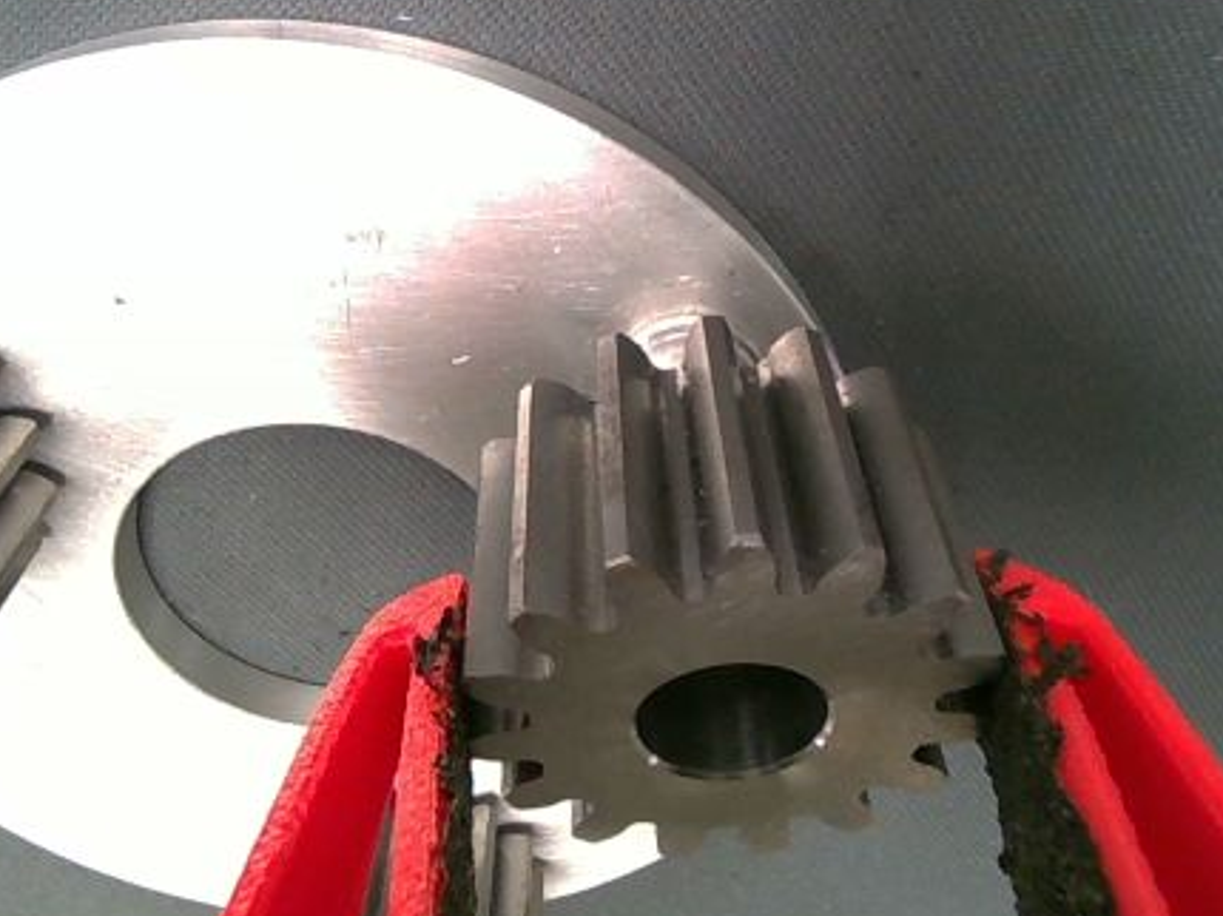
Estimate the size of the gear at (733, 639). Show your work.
Real size ≈ 4.5 cm
Edge pixels: (713, 319), (746, 838)
Apparent size = sqrt((746 - 713)^2 + (838 - 319)^2) = 520 px
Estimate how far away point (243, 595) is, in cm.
14.3
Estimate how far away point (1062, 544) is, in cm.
14.2
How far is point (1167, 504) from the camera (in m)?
0.140
